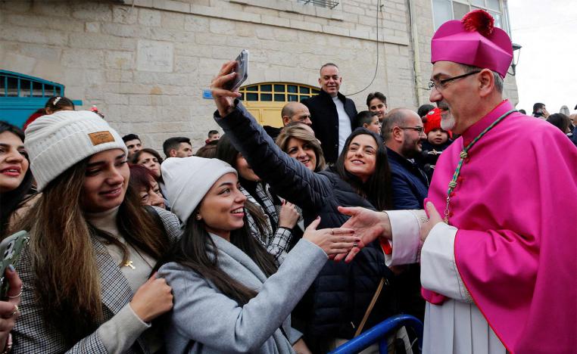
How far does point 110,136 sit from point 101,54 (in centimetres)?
562

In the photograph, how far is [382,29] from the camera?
31.6ft

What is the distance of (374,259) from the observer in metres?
2.34

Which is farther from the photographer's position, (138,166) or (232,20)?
(232,20)

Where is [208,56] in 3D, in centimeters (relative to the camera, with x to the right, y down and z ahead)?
(-156, -236, 736)

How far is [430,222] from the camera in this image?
156 centimetres

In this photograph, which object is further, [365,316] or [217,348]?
[365,316]

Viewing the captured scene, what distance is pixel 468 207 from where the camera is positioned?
4.70 ft

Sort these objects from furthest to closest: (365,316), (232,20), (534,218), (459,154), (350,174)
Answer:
1. (232,20)
2. (350,174)
3. (365,316)
4. (459,154)
5. (534,218)

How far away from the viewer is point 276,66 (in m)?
8.10

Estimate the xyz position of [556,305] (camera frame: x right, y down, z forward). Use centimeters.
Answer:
(84, 40, 118)

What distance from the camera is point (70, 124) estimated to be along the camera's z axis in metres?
1.66

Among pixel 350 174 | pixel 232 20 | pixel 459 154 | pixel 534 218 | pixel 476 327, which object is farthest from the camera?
pixel 232 20

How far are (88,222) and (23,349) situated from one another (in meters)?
0.57

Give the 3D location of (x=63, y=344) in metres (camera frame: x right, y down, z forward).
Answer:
(-0.85, 0.63, 1.42)

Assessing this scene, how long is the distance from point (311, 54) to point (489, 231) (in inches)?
310

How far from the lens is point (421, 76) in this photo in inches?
396

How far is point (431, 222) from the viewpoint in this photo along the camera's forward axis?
5.11 feet

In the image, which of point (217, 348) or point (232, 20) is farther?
point (232, 20)

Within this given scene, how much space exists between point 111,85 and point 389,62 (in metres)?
6.61

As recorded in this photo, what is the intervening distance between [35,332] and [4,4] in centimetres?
647

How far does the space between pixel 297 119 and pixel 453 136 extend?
5.58 feet

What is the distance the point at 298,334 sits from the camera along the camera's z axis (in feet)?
7.14
